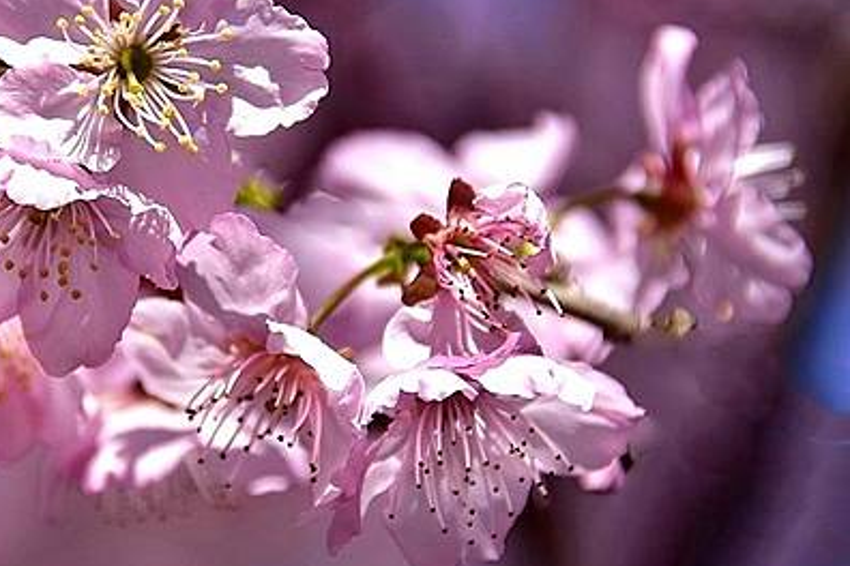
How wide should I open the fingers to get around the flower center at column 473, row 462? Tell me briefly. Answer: Somewhere near 0.5 inches.
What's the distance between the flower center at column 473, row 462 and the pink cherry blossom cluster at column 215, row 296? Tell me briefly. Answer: roughly 1.0 inches
